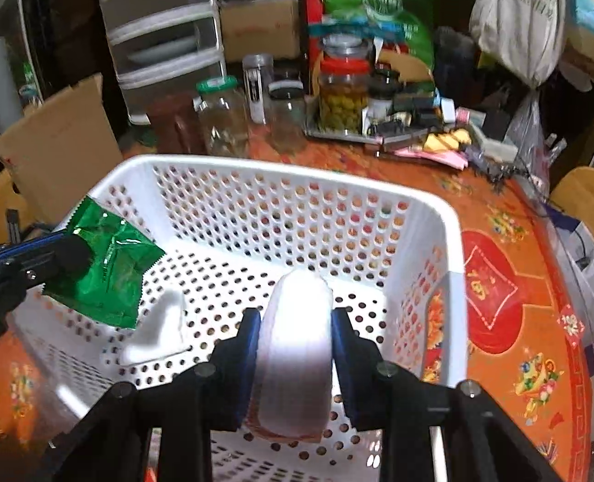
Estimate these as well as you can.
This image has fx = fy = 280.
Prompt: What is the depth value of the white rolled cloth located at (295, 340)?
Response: Roughly 10.2 cm from the viewpoint.

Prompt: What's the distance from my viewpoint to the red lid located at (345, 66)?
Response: 40.3 cm or so.

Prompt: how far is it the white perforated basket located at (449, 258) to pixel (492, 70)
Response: That's roughly 94.3 cm.

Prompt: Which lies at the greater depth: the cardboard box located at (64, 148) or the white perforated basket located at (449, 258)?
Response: That's the cardboard box.

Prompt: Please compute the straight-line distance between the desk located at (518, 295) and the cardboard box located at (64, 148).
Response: I'd say 71.4 cm.

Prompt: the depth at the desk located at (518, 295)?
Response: Looks like 26.1 cm.

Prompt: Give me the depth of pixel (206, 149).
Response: I'd estimate 43.0 cm.

